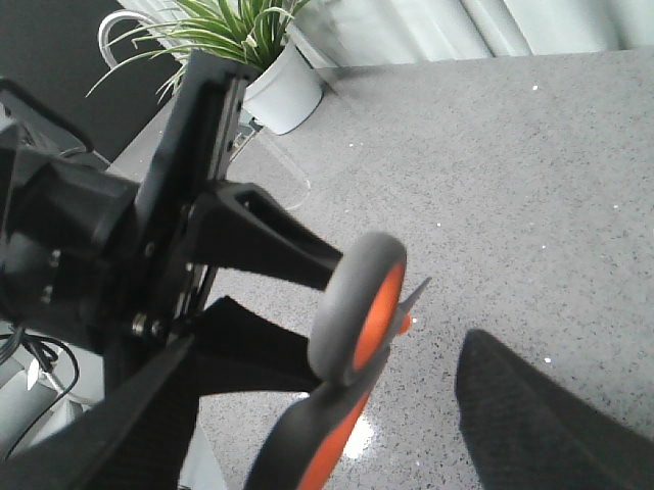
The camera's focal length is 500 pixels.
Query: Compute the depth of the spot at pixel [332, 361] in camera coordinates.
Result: 4.4 inches
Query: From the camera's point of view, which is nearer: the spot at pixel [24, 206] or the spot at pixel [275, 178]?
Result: the spot at pixel [24, 206]
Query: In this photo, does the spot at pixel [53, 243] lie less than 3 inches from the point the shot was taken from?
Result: nope
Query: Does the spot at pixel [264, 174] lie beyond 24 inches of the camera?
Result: yep
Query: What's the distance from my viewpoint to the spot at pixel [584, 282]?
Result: 16.1 inches
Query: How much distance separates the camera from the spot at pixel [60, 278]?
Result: 6.3 inches
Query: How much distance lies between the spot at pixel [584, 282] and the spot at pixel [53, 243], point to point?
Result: 15.1 inches
